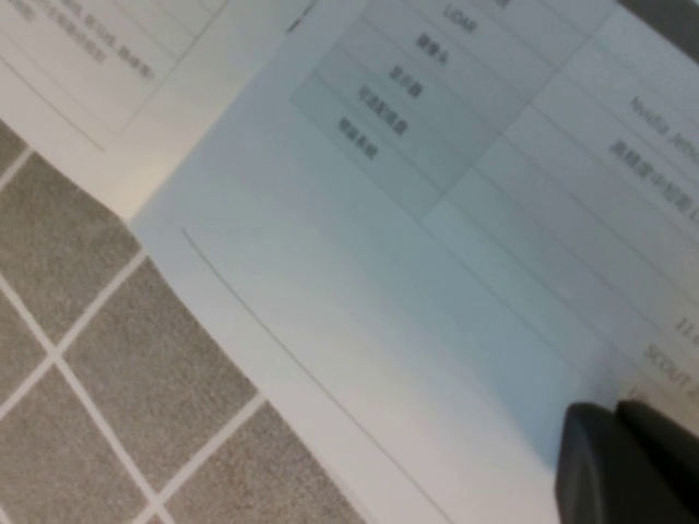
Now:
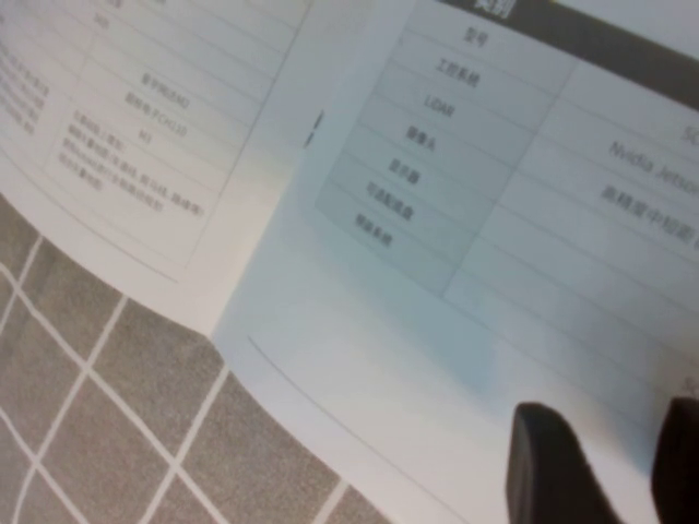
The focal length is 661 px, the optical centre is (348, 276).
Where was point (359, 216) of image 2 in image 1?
[343, 120]
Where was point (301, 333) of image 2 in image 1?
[248, 233]
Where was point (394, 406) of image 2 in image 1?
[339, 327]
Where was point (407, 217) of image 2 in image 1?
[399, 132]
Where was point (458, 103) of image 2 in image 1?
[481, 21]
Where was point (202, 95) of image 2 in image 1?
out of view
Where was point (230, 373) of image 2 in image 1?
[145, 264]
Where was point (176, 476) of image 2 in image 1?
[53, 366]
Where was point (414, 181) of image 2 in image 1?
[415, 94]
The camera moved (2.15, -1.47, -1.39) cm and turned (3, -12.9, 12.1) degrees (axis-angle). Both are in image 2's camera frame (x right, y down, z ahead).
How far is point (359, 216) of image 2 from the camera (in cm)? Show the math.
Match in image 1: (343, 120)
Lens distortion: small
Corrected for the turn = (343, 120) rotated by (-3, 12.9, -12.1) degrees = (463, 142)
Shift in x = 463 − 359 = 104 px
Pixels from centre = 463 − 348 = 115 px
Depth = (focal length × move right − pixels from centre × move ahead) / shift = (661 × 2.15 − 115 × (-1.39)) / 104 = (1421.15 − (-159.85)) / 104 = 1581 / 104 = 15.2 cm
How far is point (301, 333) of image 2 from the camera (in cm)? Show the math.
Match in image 1: (248, 233)
Lens distortion: small
Corrected for the turn = (248, 233) rotated by (-3, 12.9, -12.1) degrees = (394, 274)
Shift in x = 394 − 301 = 93 px
Pixels from centre = 394 − 348 = 46 px
Depth = (focal length × move right − pixels from centre × move ahead) / shift = (661 × 2.15 − 46 × (-1.39)) / 93 = (1421.15 − (-63.94)) / 93 = 1485.09 / 93 = 16.0 cm
